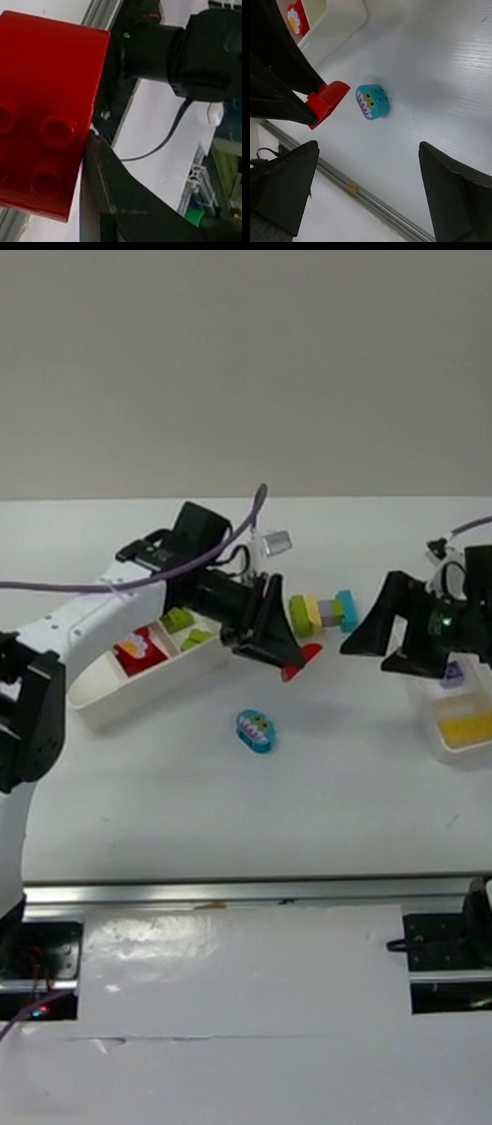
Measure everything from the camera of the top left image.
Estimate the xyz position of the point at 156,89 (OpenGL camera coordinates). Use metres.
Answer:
(0.047, 0.045, -0.700)

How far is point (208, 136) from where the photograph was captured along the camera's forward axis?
103.9 centimetres

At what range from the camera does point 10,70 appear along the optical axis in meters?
0.13

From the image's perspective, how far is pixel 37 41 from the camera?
0.13 metres

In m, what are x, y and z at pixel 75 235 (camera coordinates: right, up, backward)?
(-0.052, -0.128, -0.553)

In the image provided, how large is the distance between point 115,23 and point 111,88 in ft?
0.23

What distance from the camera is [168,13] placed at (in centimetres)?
66.9

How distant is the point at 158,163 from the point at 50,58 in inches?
25.85

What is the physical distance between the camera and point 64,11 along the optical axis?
0.44m

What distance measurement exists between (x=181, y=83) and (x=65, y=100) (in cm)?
37.9

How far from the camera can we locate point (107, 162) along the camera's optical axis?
0.12 meters

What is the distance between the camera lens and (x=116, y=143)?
0.61 meters

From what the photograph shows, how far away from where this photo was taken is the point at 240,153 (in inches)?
173.67

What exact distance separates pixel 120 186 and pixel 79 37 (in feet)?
0.16

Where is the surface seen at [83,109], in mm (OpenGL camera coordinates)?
(-10, 3, -130)

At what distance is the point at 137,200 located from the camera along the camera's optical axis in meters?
0.10

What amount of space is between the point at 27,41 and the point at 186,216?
920 millimetres
